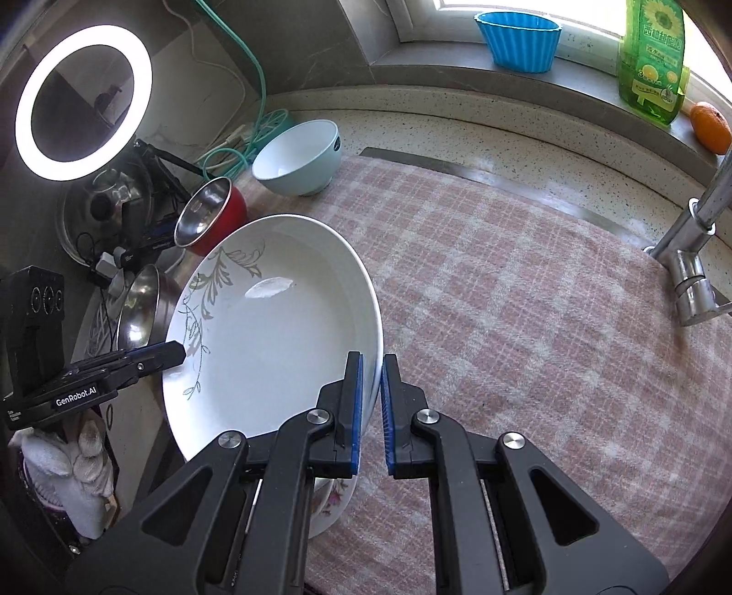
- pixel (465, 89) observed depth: 11.7 in
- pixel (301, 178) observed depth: 10.6 in
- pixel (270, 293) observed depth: 7.3 in
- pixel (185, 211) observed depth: 13.1 in
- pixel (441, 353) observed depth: 8.0 in
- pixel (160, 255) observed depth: 18.0 in
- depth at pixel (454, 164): 12.1 in
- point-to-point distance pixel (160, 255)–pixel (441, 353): 21.6 in
